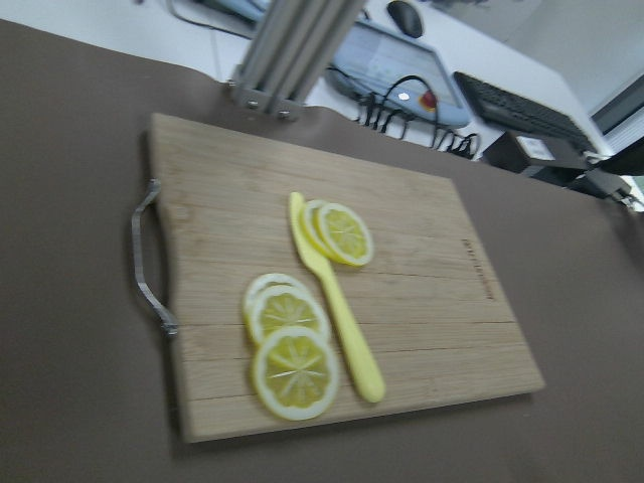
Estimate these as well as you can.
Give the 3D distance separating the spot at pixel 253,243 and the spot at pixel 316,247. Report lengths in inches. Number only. 1.9
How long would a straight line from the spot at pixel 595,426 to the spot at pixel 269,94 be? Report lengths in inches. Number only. 17.9
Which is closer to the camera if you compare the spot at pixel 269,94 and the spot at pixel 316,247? spot at pixel 316,247
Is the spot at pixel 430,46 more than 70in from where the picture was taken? no
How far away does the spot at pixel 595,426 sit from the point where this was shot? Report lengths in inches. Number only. 18.3
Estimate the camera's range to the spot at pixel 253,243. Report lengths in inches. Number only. 13.4
